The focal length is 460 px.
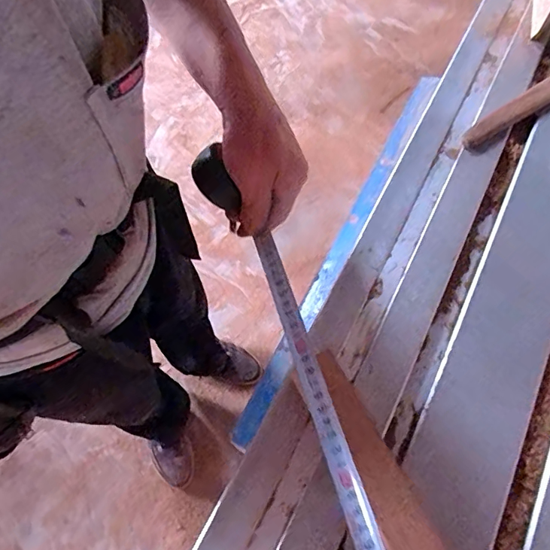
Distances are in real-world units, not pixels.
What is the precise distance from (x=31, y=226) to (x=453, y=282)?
1.265 feet

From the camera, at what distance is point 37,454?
118.6 centimetres

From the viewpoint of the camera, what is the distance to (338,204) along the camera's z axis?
4.792ft

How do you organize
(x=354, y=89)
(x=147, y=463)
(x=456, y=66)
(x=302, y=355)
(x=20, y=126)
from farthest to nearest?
(x=354, y=89)
(x=147, y=463)
(x=456, y=66)
(x=302, y=355)
(x=20, y=126)

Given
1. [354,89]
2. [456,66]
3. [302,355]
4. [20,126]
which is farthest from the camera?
[354,89]

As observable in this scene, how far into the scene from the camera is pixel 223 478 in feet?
3.80

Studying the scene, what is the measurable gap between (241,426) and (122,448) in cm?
74.7

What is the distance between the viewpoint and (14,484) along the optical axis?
1147mm

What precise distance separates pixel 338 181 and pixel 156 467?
1011 mm

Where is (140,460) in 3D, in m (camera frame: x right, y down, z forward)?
(-0.343, 0.474, 1.170)

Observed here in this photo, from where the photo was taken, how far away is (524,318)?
43.7 cm

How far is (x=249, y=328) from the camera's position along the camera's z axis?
1.33m

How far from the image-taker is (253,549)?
14.31 inches

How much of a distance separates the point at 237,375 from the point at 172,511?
362mm

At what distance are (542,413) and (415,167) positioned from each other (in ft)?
0.90

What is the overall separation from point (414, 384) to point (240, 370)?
828 millimetres

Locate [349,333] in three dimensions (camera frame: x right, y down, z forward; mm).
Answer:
(70, 55, 428)

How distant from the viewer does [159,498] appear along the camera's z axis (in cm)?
114.4

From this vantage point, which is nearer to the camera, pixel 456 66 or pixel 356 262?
pixel 356 262

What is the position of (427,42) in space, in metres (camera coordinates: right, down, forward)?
(0.549, -0.835, 1.629)

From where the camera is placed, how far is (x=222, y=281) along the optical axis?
4.507 ft

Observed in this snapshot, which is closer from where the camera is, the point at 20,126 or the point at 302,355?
the point at 20,126

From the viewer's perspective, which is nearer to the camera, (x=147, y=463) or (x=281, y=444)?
(x=281, y=444)
